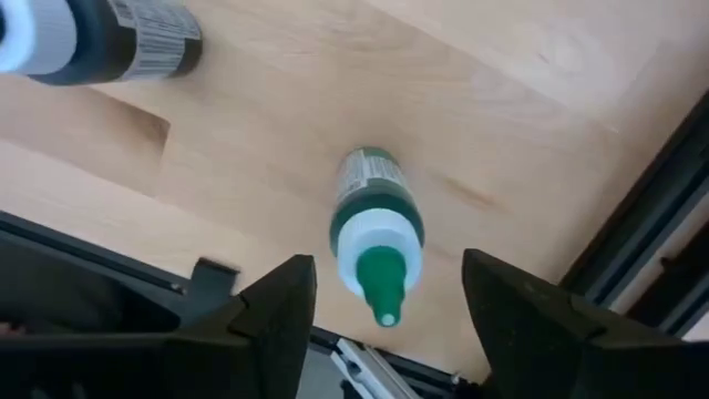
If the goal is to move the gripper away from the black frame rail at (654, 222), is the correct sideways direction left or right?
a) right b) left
b
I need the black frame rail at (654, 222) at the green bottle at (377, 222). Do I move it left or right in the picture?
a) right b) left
b
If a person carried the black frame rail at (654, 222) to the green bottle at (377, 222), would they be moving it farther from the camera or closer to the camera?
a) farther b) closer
b
